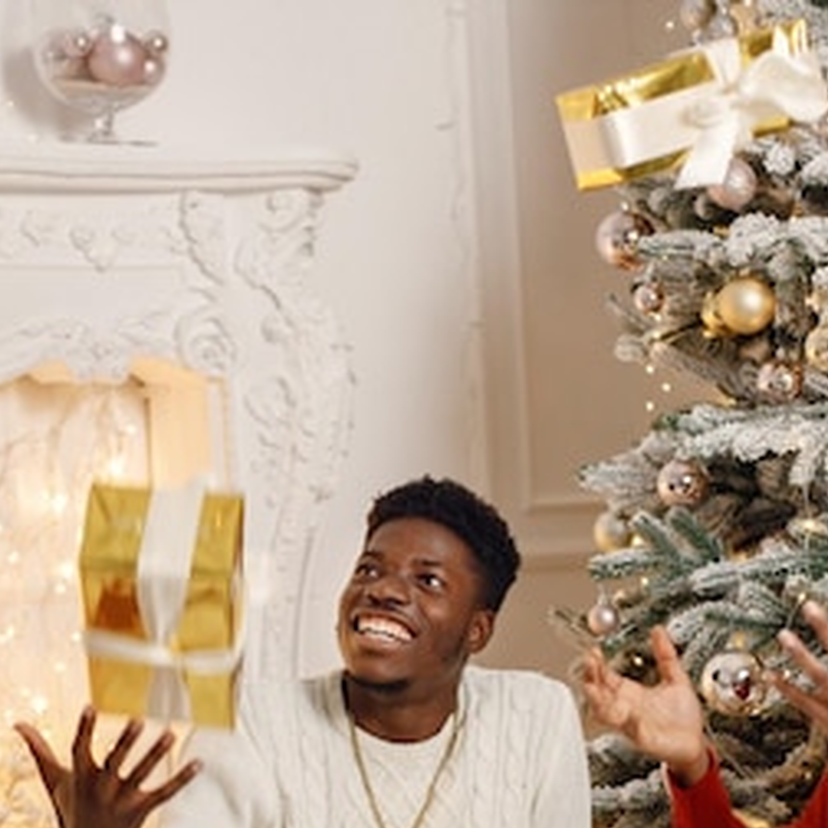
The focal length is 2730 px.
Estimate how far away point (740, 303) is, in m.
3.213
